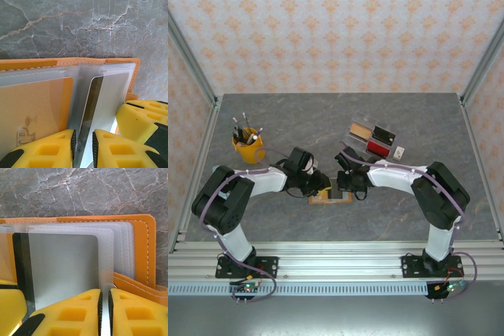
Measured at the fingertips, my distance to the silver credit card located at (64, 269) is 3.0 cm.
